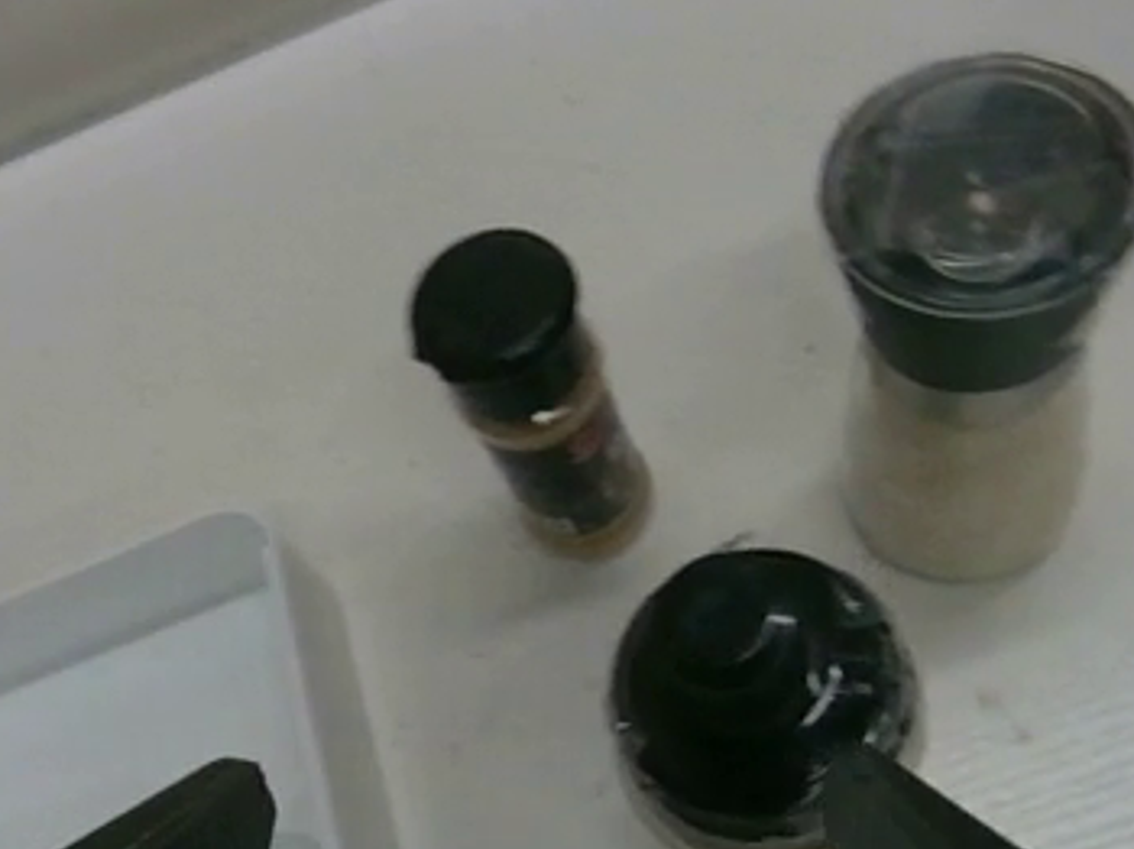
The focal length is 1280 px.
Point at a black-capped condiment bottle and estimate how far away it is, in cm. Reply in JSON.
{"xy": [497, 322], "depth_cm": 28.9}
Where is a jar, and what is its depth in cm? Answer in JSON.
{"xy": [986, 199], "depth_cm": 24.0}
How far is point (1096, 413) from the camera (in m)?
0.360
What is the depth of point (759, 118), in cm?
42.8
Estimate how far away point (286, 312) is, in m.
0.441
